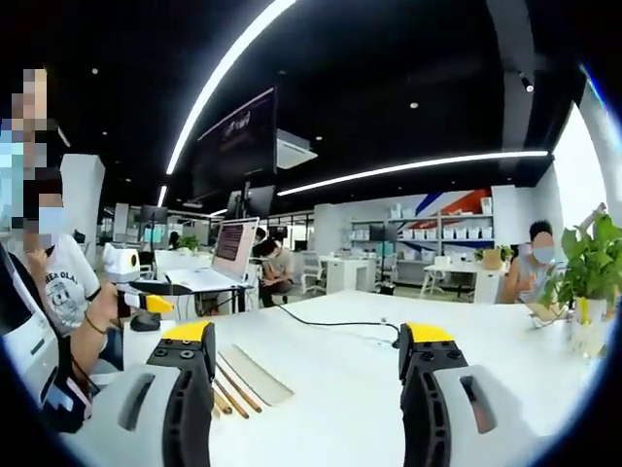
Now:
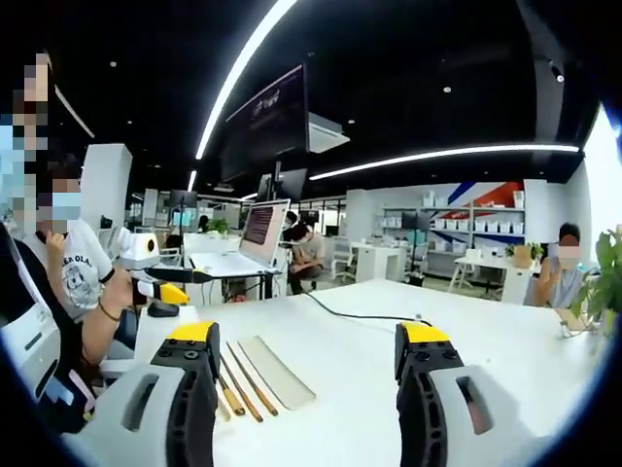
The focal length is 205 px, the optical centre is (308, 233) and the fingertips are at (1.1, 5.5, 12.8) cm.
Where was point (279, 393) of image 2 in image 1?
[260, 392]
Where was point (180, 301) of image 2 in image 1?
[165, 310]
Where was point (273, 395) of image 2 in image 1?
[255, 394]
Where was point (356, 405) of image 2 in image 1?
[332, 401]
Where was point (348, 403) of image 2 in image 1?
[324, 399]
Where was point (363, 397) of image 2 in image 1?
[339, 394]
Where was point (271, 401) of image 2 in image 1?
[254, 400]
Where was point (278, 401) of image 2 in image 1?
[260, 399]
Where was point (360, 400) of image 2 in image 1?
[335, 396]
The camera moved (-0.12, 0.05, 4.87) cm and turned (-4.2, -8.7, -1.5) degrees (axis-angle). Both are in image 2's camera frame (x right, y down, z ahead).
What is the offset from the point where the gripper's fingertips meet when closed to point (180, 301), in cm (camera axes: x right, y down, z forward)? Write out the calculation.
Match in image 1: (165, 310)
Lens distortion: too large to triangulate
Estimated depth ≈ 26.3 cm
Right of the camera ≈ -20.1 cm
Down from the camera ≈ 10.6 cm
Offset = (right, down, depth) − fingertips = (-20.1, 10.6, 26.3) − (1.1, 5.5, 12.8) = (-21.2, 5.1, 13.5) cm
If I closed now, would that point be between the fingertips? no
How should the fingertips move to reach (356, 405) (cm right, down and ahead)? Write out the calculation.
Match in image 1: (332, 401)
Lens distortion: too large to triangulate
Estimated depth ≈ 23.0 cm
Right of the camera ≈ 7.4 cm
Down from the camera ≈ 26.9 cm
Offset = (right, down, depth) − fingertips = (7.4, 26.9, 23.0) − (1.1, 5.5, 12.8) = (6.3, 21.4, 10.2) cm
If I closed now, would that point be between the fingertips? no
